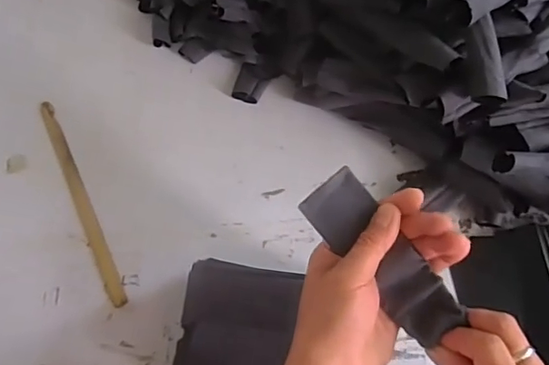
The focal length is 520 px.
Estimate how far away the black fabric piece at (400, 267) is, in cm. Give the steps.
Endpoints: (319, 185), (445, 334)
True span ≈ 13.4 cm
Apparent span = √((445 − 319)² + (334 − 185)²) = 195 px
Distance from the camera = focal length × true span / apparent span = 520 × 13.4 / 195 = 35.7 cm
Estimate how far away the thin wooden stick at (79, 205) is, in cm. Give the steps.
Endpoints: (44, 102), (121, 306)
True span ≈ 24.1 cm
Apparent span = √((121 − 44)² + (306 − 102)²) = 218 px
Distance from the camera = focal length × true span / apparent span = 520 × 24.1 / 218 = 57.5 cm
